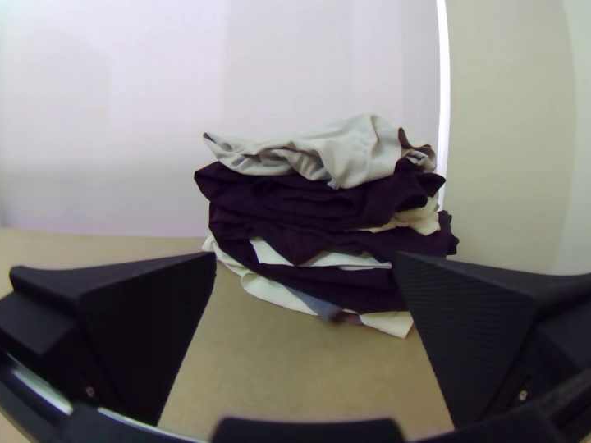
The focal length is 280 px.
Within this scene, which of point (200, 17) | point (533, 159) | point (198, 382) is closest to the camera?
point (198, 382)

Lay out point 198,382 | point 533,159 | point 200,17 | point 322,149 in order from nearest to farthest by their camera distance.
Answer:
point 198,382
point 322,149
point 533,159
point 200,17

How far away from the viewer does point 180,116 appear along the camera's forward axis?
0.568 meters

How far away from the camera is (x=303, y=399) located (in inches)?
8.10

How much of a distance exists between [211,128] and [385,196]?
0.469 meters

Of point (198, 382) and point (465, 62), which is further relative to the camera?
point (465, 62)

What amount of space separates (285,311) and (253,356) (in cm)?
8.5

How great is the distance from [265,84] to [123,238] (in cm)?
45.7

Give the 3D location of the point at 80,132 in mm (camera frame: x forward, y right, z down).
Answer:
(528, -547, -201)

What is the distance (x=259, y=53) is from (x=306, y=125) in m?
0.200

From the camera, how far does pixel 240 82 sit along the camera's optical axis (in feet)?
1.852

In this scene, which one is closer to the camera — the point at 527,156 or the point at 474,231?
the point at 527,156

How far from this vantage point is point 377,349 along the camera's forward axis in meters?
0.261

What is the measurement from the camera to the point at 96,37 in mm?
450

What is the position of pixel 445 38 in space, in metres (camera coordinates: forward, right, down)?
(0.573, 0.412, -0.493)

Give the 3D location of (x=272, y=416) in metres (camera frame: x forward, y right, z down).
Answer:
(0.188, -0.020, 0.159)

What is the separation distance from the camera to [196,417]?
0.584 ft

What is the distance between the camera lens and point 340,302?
0.288 m

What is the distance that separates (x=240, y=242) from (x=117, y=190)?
426 millimetres

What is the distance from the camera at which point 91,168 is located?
0.557m

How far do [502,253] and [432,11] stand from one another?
669 millimetres

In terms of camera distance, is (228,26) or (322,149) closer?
(322,149)

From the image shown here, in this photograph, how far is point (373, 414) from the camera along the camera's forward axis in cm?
18.5
